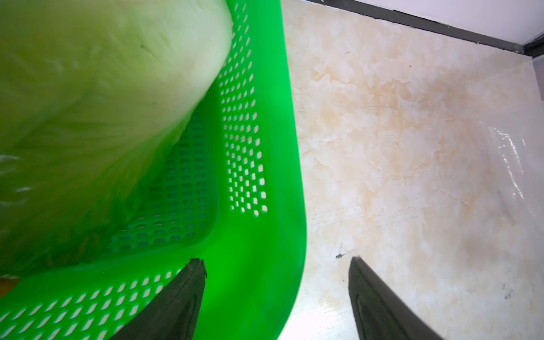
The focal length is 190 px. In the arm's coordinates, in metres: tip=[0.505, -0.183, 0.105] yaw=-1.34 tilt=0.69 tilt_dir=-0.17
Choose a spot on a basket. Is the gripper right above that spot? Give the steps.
Basket: pixel (221, 213)
Going straight down, the gripper lands at: (271, 269)
Gap right in the image ≈ -0.021 m
Gap up in the image ≈ 0.021 m
Image right, in the arm's axes = (cos(yaw), sin(yaw)) = (cos(-1.34), sin(-1.34)) = (0.229, -0.973)
Image up, in the arm's axes = (-sin(yaw), cos(yaw)) = (0.973, 0.229)
Move = gap right × image right + gap up × image up = -0.021 × (0.229, -0.973) + 0.021 × (0.973, 0.229) = (0.016, 0.025) m
Target = tip + move = (0.505, -0.183) + (0.016, 0.025) = (0.521, -0.158) m
Distance to move = √(0.016² + 0.025²) = 0.030 m
Lined up (within 0.02 m)? 0.030 ≥ 0.02, so no
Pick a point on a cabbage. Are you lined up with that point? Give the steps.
Cabbage: pixel (110, 68)
Going straight down, the gripper lands at: (271, 269)
Gap right in the image ≈ -0.075 m
Gap up in the image ≈ 0.086 m
Image right, in the arm's axes = (cos(yaw), sin(yaw)) = (cos(-1.34), sin(-1.34)) = (0.229, -0.973)
Image up, in the arm's axes = (-sin(yaw), cos(yaw)) = (0.973, 0.229)
Move = gap right × image right + gap up × image up = -0.075 × (0.229, -0.973) + 0.086 × (0.973, 0.229) = (0.067, 0.093) m
Target = tip + move = (0.505, -0.183) + (0.067, 0.093) = (0.572, -0.090) m
Distance to move = √(0.067² + 0.093²) = 0.115 m
Lined up (within 0.02 m)? 0.115 ≥ 0.02, so no
